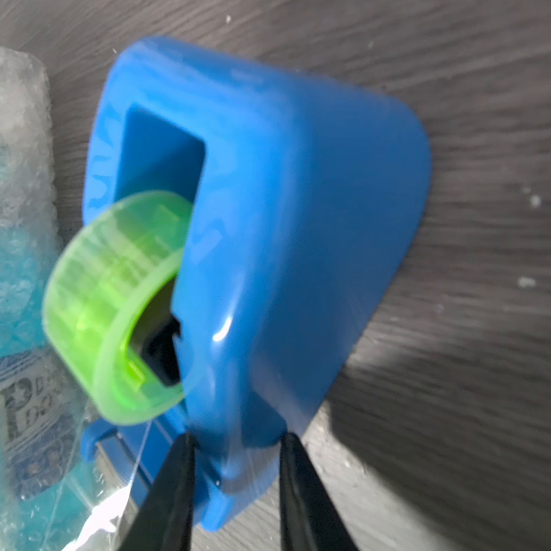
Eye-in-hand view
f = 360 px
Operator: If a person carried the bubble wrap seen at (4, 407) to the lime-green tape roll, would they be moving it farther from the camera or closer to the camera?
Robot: closer
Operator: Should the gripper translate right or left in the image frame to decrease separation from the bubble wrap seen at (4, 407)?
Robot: left
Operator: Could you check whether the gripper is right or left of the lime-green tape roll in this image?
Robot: right
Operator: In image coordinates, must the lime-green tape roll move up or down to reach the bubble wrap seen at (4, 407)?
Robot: down
